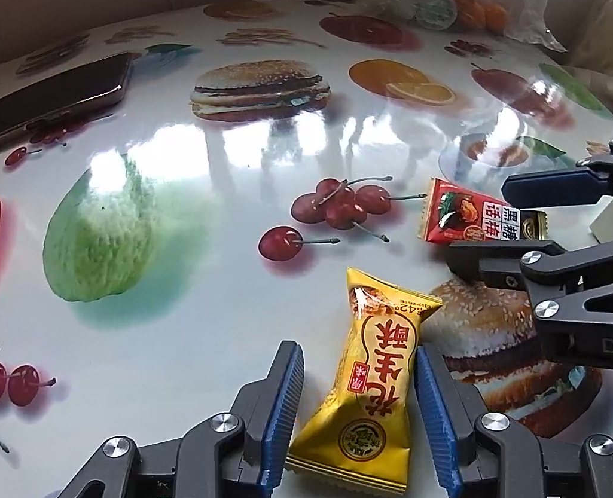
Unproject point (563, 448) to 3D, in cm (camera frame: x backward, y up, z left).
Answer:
(-6.1, -4.7, -5.9)

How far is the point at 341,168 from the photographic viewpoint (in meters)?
0.186

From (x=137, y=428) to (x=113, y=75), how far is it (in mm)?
239

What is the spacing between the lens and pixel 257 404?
87 mm

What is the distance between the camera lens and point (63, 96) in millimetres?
214

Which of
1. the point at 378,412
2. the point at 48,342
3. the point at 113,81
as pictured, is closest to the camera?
the point at 378,412

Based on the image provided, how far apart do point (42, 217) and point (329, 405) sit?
0.172 metres

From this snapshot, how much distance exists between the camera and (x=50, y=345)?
0.123 m

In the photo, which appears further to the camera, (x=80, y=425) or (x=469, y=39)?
(x=469, y=39)

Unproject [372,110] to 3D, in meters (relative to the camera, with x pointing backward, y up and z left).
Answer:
(-0.221, 0.089, -0.041)

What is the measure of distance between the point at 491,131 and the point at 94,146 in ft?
0.848

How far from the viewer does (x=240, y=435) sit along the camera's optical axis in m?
0.076

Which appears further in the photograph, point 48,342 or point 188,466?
point 48,342

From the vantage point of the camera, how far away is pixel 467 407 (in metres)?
0.080

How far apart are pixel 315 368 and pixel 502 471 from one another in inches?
3.12

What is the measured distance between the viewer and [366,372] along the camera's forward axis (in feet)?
0.358

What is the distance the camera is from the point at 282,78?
24.0 cm

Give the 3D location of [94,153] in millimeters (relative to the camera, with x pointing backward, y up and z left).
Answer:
(-188, 57, 128)

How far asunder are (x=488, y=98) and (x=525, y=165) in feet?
0.269

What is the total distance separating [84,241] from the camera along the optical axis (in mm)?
153

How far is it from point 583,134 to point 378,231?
0.239 m

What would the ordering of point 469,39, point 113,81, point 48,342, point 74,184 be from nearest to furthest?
point 48,342
point 74,184
point 113,81
point 469,39
